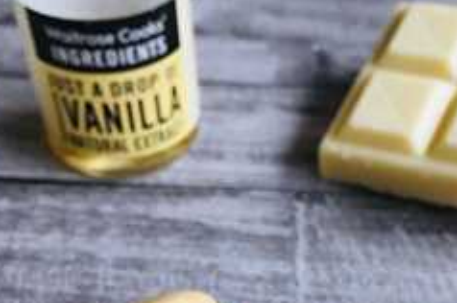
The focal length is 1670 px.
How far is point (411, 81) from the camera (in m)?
0.364
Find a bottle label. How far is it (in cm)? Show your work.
Location: (116, 81)
Endpoints: (33, 75), (196, 85)
Span in pixels = √((196 − 33)² + (85 − 75)²) = 163 px
Physical span ≈ 3.3 cm
Depth = focal length × physical span ÷ span in pixels = 1670 × 3.3 ÷ 163 = 33.8 cm
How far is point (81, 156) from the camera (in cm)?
35.5
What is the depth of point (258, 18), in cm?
40.4
